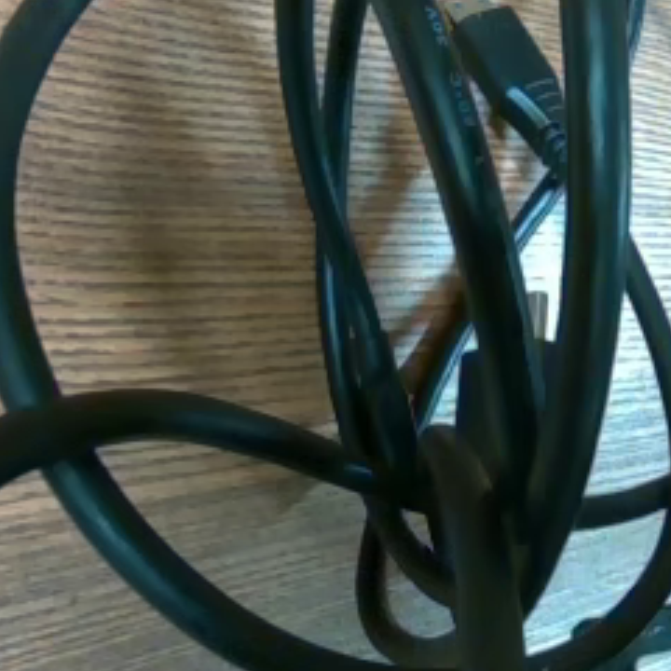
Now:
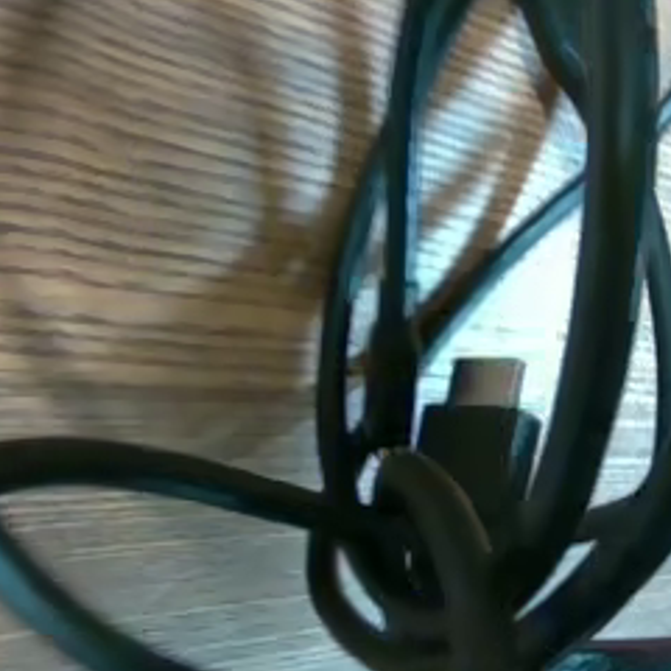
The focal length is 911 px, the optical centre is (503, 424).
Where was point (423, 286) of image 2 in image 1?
[404, 351]
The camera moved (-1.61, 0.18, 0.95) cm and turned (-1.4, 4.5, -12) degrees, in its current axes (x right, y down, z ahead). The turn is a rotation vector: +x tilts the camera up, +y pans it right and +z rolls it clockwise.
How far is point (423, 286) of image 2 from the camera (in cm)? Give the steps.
In image 1: (404, 351)
Lens distortion: small
Without the rotation = (404, 351) rotated by (1.4, -4.5, 12) degrees = (351, 301)
Parallax in x = 351 - 423 = -72 px
Pixels from centre = 351 - 503 = -152 px
Depth = (focal length × move right - pixels from centre × move ahead) / parallax = (911 × (-1.61) - (-152) × 0.95) / (-72) = (-1466.71 - (-144.4)) / (-72) = -1322.31 / (-72) = 18.4 cm
